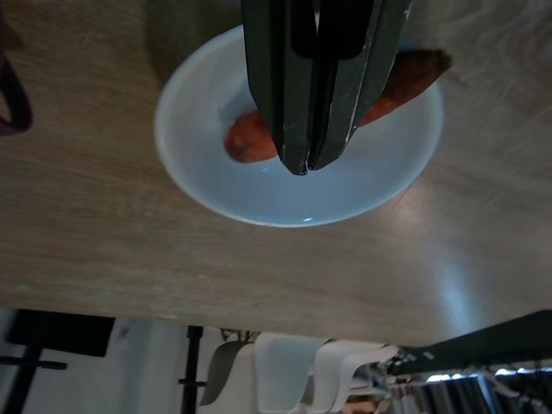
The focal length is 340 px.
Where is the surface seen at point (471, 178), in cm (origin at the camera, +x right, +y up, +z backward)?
(16.5, 3.0, -29.3)

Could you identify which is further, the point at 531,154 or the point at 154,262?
the point at 154,262

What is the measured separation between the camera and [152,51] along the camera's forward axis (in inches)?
7.53

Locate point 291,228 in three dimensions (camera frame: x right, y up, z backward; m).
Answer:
(0.014, -0.017, -0.357)

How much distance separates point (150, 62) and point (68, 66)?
0.048 m

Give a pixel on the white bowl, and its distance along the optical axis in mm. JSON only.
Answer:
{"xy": [223, 185], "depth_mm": 230}

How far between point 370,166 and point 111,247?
0.297m

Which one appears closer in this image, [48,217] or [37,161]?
[37,161]

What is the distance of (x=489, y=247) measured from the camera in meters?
0.400

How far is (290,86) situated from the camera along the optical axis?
0.226 ft

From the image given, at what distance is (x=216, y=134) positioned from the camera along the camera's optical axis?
0.221m

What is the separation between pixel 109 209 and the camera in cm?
31.8

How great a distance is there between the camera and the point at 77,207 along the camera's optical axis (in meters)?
0.314

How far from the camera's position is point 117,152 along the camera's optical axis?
0.257 meters

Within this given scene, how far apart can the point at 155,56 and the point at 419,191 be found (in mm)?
237

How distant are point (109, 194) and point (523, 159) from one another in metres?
0.347

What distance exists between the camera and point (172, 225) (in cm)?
34.4

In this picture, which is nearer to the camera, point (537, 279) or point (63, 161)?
point (63, 161)

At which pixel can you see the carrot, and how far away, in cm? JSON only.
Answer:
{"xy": [246, 137], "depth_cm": 20.4}
